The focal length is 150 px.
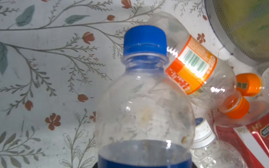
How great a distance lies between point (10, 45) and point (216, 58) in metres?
0.240

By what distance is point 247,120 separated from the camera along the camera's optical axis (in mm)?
161

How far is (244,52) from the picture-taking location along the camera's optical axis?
220mm

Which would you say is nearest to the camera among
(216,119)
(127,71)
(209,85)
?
(127,71)

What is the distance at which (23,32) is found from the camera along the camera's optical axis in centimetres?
18.8

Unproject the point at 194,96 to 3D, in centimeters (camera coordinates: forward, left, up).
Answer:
(17.4, -7.3, -1.4)

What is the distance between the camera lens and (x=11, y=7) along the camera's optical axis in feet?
0.624

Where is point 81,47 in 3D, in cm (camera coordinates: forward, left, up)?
(19.7, 6.7, 4.4)

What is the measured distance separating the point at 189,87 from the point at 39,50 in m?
0.185

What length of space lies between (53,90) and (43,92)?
1.0cm

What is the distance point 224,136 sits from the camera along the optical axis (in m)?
0.173

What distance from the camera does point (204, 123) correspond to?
6.28 inches

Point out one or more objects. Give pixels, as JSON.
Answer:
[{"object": "blue-capped bottle", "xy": [144, 114]}]

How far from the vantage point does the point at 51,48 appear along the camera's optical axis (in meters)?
0.190

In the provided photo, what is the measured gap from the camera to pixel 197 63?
0.512 ft

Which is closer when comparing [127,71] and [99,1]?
[127,71]

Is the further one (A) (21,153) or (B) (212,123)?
(B) (212,123)

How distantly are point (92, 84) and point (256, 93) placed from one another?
214mm
